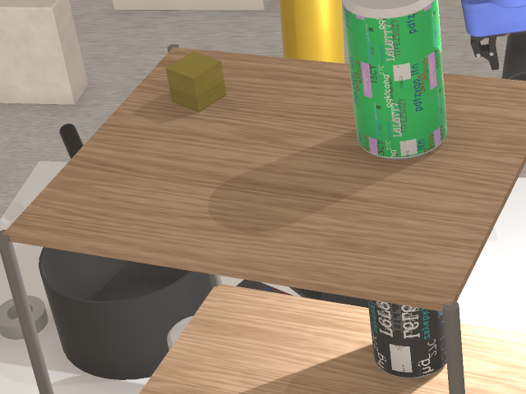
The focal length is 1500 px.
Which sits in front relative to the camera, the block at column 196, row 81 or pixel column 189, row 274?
the block at column 196, row 81
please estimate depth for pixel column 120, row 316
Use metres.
1.66 meters
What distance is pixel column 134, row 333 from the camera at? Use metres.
1.67 meters
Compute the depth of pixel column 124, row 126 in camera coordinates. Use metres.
1.17 meters
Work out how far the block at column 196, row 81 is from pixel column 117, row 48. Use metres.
3.13 meters
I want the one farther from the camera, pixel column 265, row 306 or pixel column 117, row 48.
pixel column 117, row 48
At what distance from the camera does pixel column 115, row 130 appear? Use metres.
1.17 meters
